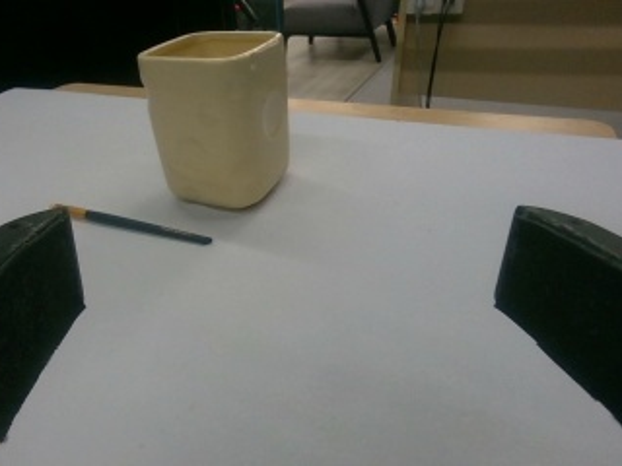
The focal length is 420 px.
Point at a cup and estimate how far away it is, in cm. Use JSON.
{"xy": [214, 72], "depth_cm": 25.6}
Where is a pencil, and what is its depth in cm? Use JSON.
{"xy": [148, 228], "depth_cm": 30.3}
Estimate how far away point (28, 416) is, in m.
0.191
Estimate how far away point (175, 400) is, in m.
0.191
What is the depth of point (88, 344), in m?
0.222
